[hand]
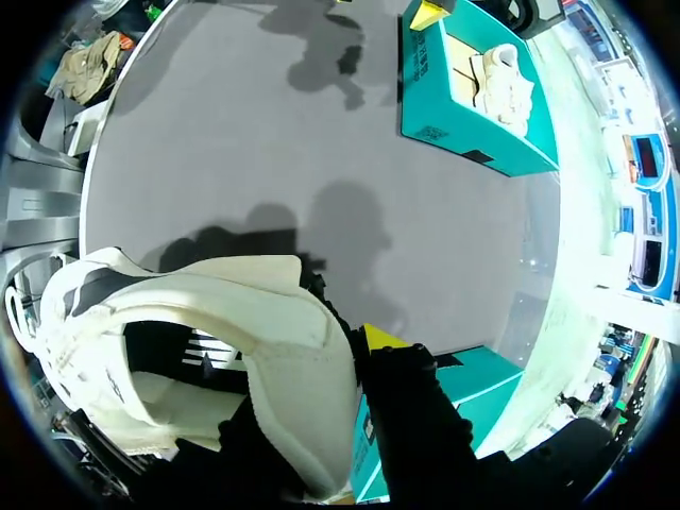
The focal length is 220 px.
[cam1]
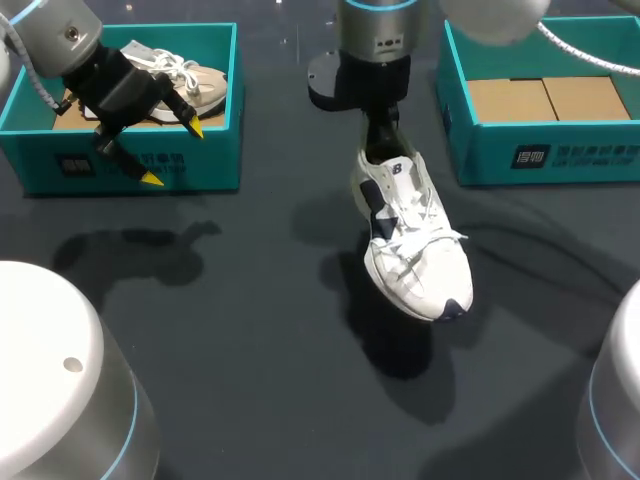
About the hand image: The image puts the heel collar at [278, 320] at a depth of 7.9 cm.
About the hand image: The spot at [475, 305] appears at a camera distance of 39.7 cm.
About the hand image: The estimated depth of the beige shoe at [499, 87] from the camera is 28.5 cm.
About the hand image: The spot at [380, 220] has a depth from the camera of 33.9 cm.
